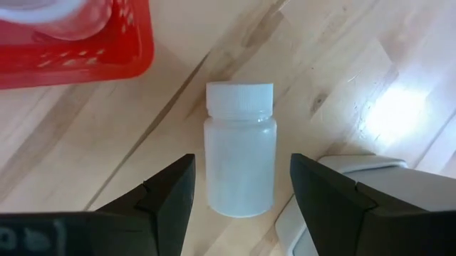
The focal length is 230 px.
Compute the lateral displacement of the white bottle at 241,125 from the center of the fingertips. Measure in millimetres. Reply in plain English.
Something like 3mm to the left.
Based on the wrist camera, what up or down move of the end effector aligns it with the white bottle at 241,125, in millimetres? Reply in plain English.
17mm up in the tool frame.
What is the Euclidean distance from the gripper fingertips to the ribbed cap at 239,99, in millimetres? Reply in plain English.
32mm.
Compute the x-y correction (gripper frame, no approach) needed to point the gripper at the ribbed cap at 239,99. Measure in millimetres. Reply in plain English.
It's 4mm to the left and 29mm up in the gripper's frame.
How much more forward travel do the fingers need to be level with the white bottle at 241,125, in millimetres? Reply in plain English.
10mm or so.
